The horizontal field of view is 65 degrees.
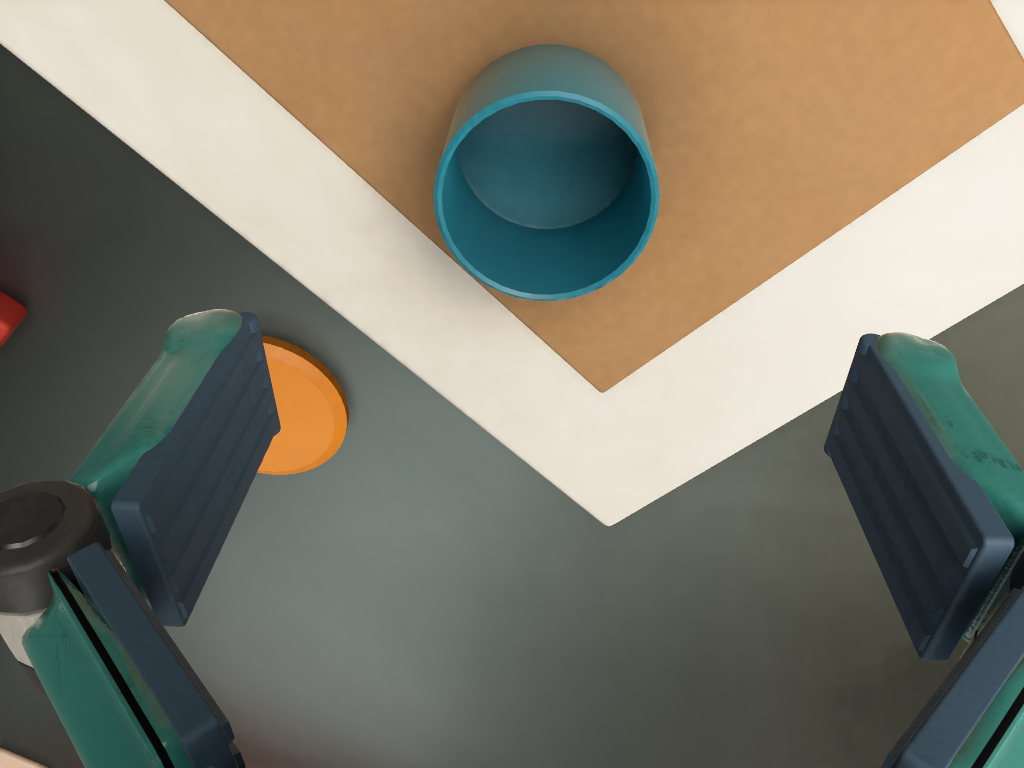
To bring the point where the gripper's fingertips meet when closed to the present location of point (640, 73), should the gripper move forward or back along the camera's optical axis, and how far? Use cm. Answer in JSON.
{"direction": "forward", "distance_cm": 12.9}

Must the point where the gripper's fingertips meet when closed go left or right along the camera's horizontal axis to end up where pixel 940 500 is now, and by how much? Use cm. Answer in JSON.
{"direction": "right", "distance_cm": 4.7}

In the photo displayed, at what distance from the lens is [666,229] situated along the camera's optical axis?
299mm

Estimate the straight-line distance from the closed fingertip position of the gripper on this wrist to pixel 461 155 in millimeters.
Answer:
169

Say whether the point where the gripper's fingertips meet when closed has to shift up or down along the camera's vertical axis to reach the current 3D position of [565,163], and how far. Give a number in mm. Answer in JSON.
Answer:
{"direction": "up", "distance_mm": 77}

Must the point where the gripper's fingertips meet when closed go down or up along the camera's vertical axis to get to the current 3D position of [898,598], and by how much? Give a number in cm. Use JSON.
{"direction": "down", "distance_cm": 3.1}

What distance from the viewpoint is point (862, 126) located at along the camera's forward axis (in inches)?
10.74

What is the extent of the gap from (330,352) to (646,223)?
0.167 m

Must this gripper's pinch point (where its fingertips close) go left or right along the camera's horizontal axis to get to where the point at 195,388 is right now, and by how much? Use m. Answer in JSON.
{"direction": "left", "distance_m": 0.052}

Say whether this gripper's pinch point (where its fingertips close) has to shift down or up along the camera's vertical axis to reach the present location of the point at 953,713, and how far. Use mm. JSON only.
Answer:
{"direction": "down", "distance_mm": 32}

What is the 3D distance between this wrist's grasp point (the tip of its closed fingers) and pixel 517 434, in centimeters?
23.2

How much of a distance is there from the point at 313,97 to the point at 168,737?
24.4 centimetres

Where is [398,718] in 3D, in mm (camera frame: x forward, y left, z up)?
(535, 76, -224)

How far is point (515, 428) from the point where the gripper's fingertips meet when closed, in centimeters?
23.0

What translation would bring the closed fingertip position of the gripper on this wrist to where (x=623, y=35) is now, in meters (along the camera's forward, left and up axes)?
(0.122, -0.029, 0.112)

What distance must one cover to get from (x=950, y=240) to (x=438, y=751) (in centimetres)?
45.9

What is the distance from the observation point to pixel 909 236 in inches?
11.77

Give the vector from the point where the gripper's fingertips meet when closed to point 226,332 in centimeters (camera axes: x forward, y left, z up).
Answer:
(-1.3, 5.1, 0.7)

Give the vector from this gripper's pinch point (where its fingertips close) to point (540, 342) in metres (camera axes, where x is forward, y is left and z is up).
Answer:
(0.199, -0.005, 0.017)

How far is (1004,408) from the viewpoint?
0.356 m
